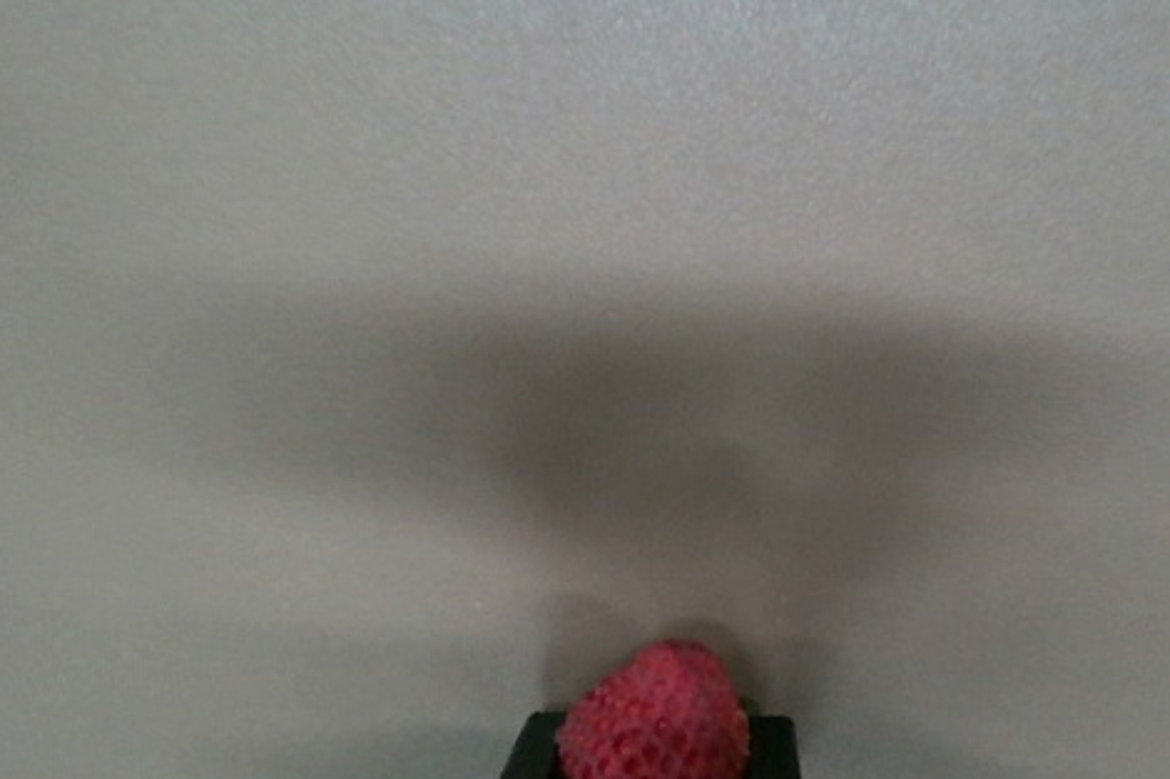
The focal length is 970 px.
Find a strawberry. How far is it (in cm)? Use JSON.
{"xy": [655, 740], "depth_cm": 13.0}
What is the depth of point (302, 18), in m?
0.127
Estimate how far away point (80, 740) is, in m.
0.155
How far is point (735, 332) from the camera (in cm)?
13.8
